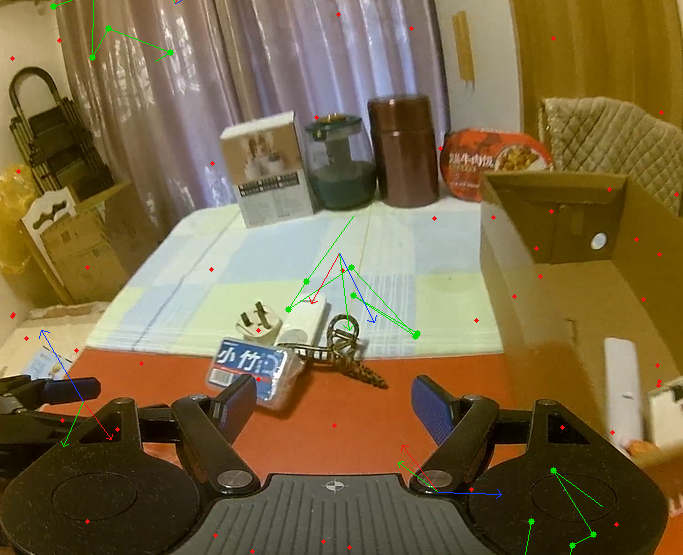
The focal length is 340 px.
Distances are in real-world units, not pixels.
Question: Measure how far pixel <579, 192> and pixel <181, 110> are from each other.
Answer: ~163.0 cm

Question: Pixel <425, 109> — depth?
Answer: ~50.3 cm

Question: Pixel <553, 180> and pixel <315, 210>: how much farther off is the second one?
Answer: ~29.7 cm

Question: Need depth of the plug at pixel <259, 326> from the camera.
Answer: ~37.2 cm

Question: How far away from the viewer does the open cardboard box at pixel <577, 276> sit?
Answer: ~36.4 cm

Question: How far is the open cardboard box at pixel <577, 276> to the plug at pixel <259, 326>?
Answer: ~39.9 cm

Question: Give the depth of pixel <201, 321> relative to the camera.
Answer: ~42.7 cm

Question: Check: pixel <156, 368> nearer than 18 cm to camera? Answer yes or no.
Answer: No

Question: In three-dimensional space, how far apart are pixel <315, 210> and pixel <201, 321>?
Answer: ~30.4 cm

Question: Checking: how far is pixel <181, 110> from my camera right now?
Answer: ~136.6 cm

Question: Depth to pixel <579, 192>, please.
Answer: ~32.8 cm

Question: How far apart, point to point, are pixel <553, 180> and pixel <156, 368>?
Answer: ~52.6 cm

